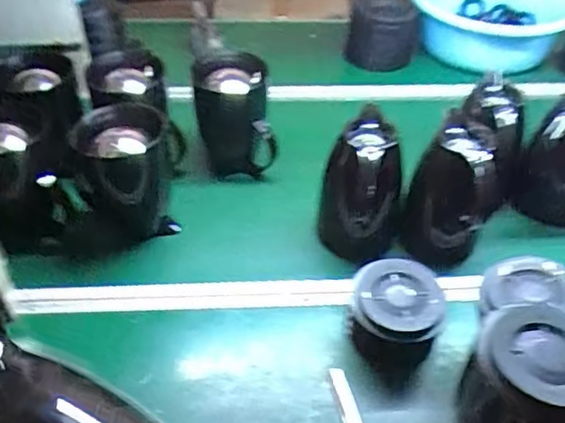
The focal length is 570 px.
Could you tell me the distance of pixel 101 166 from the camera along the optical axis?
86.6cm

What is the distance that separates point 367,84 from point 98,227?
695mm

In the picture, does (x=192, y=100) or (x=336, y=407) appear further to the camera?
(x=192, y=100)

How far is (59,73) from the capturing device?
1.01m

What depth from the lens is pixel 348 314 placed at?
0.79m

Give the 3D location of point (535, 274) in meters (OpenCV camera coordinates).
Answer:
(0.296, 0.074, 0.668)

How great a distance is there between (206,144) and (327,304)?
0.45 meters

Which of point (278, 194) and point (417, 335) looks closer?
point (417, 335)

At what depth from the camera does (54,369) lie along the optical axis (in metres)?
0.36

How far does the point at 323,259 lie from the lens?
931 mm

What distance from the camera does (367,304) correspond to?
2.399ft

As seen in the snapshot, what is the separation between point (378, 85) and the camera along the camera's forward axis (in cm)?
126.7

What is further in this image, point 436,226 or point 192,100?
point 192,100

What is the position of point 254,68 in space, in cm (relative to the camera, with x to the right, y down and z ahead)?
(-4.6, -23.8, 94.7)

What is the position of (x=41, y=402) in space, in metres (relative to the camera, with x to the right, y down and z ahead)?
(-0.145, 0.115, 0.342)

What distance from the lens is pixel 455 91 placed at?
3.822 feet

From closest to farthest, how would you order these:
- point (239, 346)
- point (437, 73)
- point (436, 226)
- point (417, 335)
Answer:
point (417, 335), point (239, 346), point (436, 226), point (437, 73)

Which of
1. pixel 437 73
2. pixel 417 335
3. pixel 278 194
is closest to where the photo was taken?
pixel 417 335

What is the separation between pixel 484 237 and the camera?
2.804 ft

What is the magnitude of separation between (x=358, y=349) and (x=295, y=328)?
0.301ft

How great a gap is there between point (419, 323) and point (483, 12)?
894mm

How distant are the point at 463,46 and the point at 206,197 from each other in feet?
2.05

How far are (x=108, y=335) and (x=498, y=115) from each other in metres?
0.63
